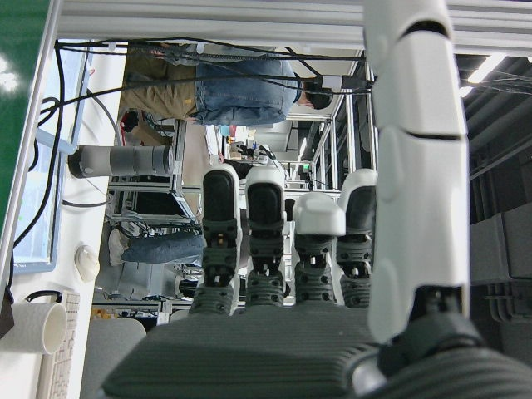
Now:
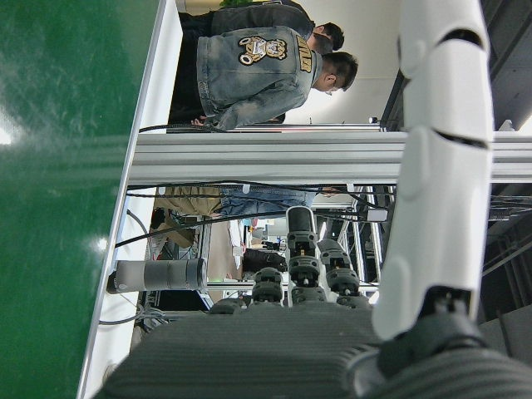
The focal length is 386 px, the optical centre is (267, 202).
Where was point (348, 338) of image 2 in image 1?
on the gripper
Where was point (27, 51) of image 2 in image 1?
out of view
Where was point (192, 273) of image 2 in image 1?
[158, 160]
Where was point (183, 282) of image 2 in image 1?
[149, 168]
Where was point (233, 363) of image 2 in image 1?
on the gripper
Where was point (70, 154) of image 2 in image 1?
out of view
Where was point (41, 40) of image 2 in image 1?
out of view
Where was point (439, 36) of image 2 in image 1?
moved
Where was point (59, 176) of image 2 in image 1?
out of view
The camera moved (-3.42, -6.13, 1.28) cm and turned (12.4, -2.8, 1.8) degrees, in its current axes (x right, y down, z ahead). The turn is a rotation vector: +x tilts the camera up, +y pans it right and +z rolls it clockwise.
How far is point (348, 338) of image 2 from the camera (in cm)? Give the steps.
In image 1: it moves with the camera, so can't triangulate
Depth ~ 8.4 cm
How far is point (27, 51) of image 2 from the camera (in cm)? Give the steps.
In image 1: out of view, so can't triangulate
Depth ~ 17.0 cm
